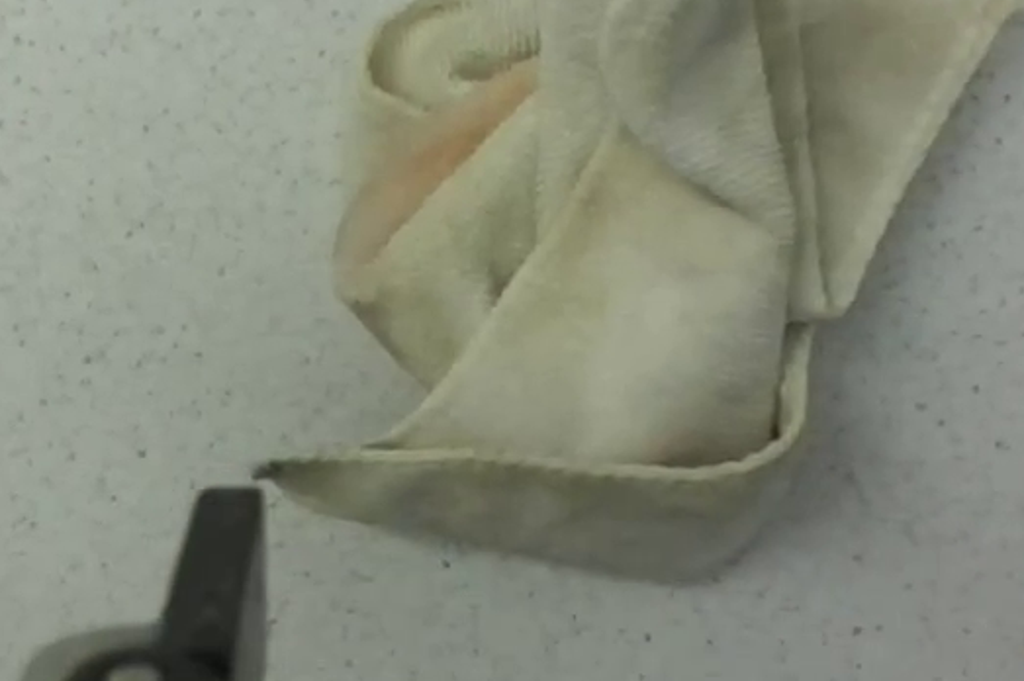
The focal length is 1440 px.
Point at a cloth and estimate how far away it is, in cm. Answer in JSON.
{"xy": [651, 116], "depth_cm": 27.8}
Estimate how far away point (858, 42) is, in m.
0.300
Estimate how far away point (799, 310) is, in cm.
30.2
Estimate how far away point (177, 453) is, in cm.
38.6
